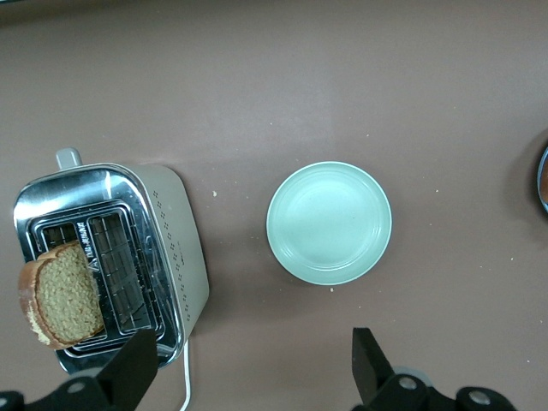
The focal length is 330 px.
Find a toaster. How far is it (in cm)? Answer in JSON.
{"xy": [128, 213], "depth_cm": 36.0}
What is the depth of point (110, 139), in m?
0.529
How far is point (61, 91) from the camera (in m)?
0.519
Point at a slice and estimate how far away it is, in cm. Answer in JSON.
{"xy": [57, 294], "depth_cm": 34.4}
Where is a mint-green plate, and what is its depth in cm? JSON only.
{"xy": [330, 216], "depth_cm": 54.2}
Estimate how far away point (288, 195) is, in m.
0.531
